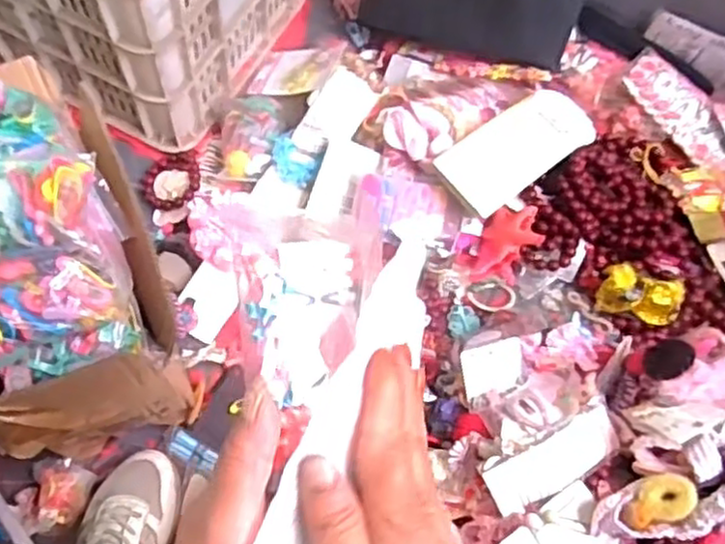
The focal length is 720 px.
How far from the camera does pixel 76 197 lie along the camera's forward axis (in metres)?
0.57

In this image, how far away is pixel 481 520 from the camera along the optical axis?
76.1cm

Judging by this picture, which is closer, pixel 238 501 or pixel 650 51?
pixel 238 501

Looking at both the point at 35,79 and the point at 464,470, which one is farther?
the point at 464,470

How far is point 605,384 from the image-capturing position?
2.580ft

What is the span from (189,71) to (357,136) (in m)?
0.22

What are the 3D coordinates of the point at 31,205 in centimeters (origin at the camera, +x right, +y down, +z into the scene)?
(-25.2, -5.0, 53.9)

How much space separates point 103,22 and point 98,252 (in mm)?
342

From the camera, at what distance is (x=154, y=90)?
2.832 feet

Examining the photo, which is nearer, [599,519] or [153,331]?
[153,331]

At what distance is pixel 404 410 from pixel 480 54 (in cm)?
80.7

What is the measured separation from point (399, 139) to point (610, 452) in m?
0.43

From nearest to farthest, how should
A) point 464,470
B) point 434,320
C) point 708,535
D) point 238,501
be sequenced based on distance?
point 238,501 → point 708,535 → point 464,470 → point 434,320

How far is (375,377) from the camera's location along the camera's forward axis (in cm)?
31.3

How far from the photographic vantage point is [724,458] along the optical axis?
725 millimetres

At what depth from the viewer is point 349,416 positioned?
0.30 m

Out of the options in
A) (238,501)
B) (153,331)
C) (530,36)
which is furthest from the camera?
(530,36)

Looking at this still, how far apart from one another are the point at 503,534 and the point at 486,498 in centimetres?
4.6

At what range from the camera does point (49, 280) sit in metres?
0.56

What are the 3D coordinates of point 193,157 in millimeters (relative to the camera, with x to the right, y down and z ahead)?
(-224, -149, 957)

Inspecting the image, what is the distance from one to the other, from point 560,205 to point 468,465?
33.5 cm

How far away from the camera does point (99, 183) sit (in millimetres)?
635

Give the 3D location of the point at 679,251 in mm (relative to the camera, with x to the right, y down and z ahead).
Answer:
(372, -20, 899)
